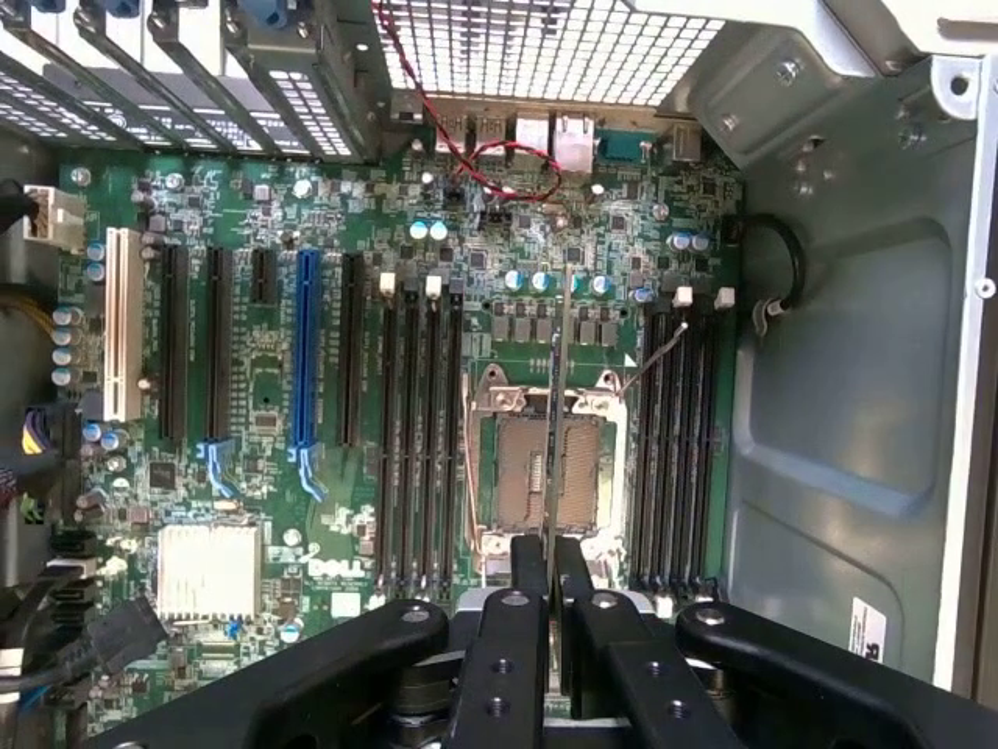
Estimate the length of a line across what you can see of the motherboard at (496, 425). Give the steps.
Real size ≈ 30.7 cm
Edge pixels: (82, 441), (730, 416)
Size in the image = √((730 - 82)² + (441 - 416)²) = 648 px
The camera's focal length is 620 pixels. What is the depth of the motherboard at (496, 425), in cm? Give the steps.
Distance = focal length · real size / size in the image = 620 · 30.7 / 648 = 29.4 cm
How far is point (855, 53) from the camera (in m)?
0.164
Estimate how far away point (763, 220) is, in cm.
27.2
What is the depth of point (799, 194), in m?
0.247
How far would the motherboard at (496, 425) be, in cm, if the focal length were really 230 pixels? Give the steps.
Distance = focal length · real size / size in the image = 230 · 30.7 / 648 = 10.9 cm
